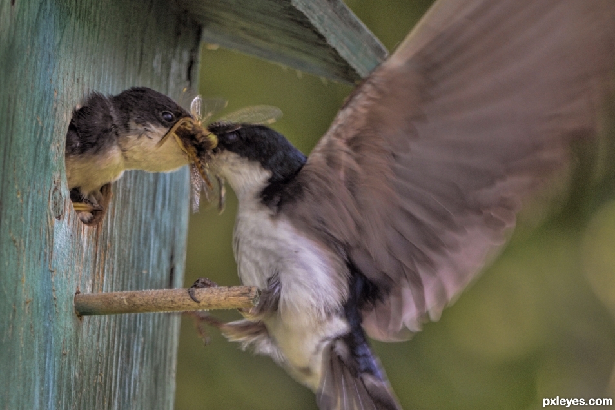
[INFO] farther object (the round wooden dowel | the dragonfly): The dragonfly
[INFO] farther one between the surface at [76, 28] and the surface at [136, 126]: The surface at [136, 126]
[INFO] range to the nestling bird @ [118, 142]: 40.0 centimetres
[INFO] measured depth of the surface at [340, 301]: 36.7 centimetres
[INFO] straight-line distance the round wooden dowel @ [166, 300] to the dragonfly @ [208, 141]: 8.7 centimetres
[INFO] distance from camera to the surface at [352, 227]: 35.7 centimetres
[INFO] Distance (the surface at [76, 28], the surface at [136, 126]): 6.1 centimetres
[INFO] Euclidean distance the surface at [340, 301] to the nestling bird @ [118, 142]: 9.1 centimetres
